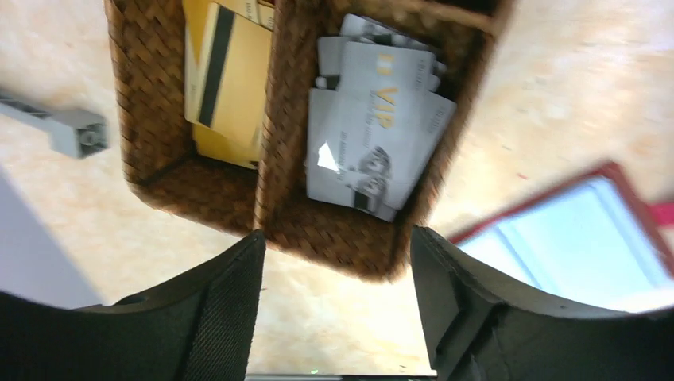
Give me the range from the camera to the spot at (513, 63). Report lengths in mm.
206
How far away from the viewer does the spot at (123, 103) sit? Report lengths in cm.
19.9
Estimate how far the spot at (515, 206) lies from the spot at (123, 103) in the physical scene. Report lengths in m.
0.264
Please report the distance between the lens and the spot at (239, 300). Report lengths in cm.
10.5
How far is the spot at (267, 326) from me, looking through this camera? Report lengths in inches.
15.2
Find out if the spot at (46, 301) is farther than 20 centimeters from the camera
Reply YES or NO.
YES
